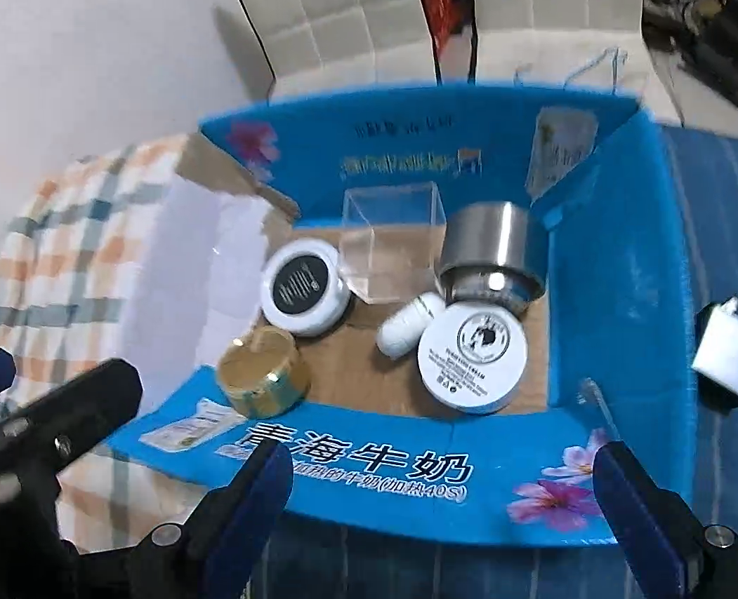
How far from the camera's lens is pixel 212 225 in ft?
1.092

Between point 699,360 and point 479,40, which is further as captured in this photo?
point 479,40

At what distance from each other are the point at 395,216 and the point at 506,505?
0.226m

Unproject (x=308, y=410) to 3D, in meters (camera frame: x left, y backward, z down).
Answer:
(0.044, -0.298, 0.077)

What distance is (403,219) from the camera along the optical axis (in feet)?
1.099

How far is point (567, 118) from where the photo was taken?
0.769 ft

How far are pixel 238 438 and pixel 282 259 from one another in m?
0.139

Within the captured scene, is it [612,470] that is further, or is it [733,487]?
[733,487]

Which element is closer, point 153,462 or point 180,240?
point 153,462

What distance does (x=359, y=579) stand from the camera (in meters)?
0.260

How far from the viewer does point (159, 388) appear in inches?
11.45

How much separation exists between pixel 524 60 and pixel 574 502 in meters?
0.867

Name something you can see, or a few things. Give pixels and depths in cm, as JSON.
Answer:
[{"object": "white pack", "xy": [729, 361], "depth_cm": 21.2}, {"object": "box", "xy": [375, 477], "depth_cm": 21.2}]

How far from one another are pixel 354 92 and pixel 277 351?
181 millimetres

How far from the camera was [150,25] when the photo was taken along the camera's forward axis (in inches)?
28.46

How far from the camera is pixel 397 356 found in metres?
0.288

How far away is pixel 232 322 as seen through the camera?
0.342 m

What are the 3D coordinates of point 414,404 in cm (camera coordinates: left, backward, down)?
(-3.0, -29.0, 7.2)
